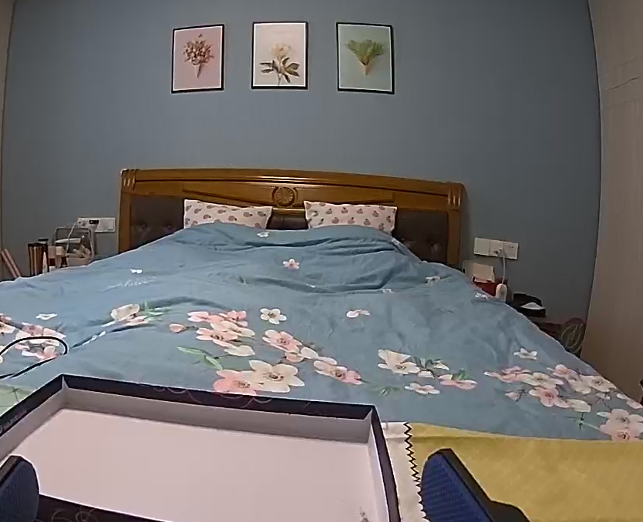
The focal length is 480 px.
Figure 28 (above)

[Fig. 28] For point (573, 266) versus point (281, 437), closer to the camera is point (281, 437).
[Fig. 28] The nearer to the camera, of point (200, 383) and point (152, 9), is point (200, 383).
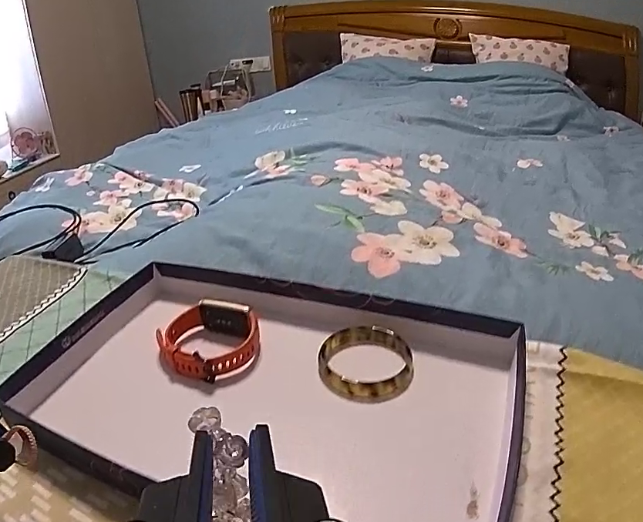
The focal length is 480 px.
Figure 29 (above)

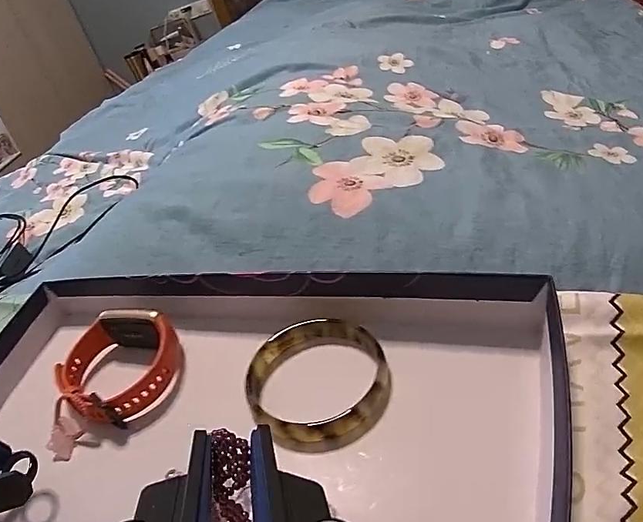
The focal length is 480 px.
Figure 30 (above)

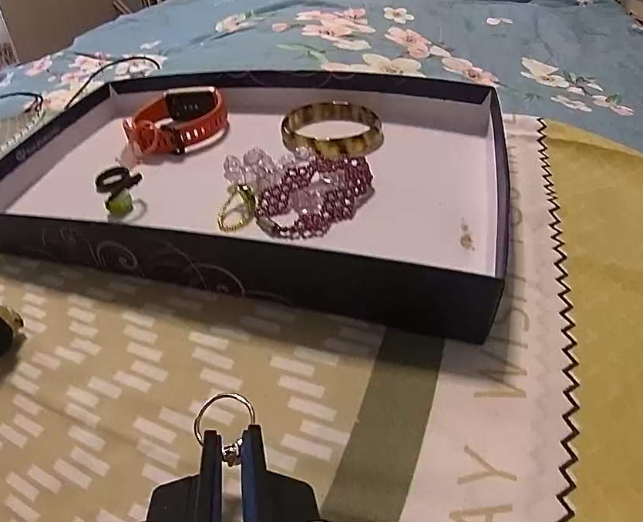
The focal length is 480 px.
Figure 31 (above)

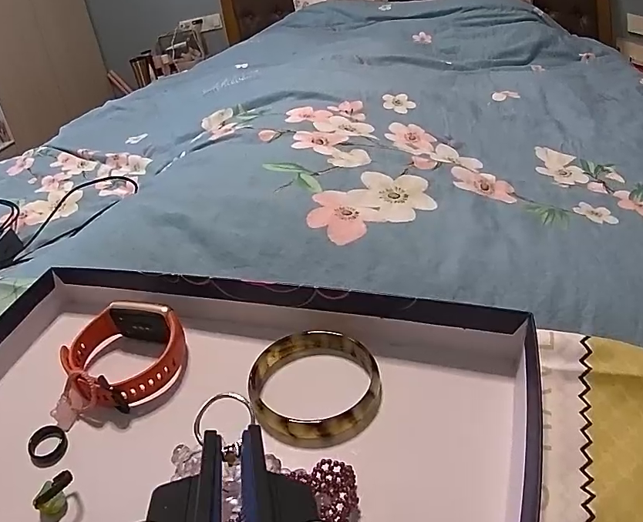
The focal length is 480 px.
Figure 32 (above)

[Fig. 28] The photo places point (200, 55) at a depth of 2.42 metres.
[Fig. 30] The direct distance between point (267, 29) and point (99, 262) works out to 1.24 metres.
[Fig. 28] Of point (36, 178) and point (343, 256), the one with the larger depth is point (36, 178).
